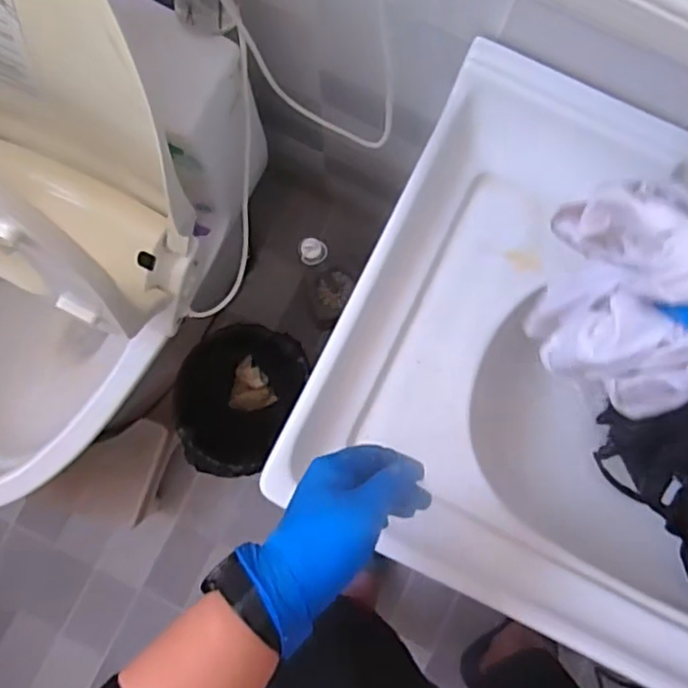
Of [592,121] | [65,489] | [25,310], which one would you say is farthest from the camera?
[65,489]

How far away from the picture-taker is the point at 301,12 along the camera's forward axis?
2.446 ft

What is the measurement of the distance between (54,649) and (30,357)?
2.263 ft

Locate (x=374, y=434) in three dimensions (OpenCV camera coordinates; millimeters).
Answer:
(31, 91, 652)

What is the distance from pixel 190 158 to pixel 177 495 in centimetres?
84.0

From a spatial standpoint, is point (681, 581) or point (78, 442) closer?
point (681, 581)

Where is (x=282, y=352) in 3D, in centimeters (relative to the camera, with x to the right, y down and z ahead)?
(-11.4, 1.4, 119.5)

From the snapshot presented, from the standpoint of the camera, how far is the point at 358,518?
1.456ft

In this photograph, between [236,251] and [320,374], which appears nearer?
[320,374]

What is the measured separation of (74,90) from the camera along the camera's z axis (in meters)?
0.665

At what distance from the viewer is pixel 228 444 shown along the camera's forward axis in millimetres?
1319

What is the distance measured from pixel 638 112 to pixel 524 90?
0.370 feet

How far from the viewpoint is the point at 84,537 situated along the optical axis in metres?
1.419

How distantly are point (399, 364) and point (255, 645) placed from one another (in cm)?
32.3

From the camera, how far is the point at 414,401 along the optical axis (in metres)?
0.655

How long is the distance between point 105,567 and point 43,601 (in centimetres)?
15.0

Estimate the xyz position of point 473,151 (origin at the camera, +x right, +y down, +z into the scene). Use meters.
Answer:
(0.134, -0.200, 0.648)

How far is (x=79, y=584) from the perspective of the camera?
1.428 metres

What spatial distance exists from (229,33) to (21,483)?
2.437 ft

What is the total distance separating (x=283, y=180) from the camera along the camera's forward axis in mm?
1496

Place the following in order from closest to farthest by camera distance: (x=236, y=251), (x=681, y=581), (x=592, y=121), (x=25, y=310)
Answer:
1. (x=592, y=121)
2. (x=681, y=581)
3. (x=236, y=251)
4. (x=25, y=310)

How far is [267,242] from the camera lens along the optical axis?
5.015 feet

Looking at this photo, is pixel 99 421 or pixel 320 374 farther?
pixel 99 421
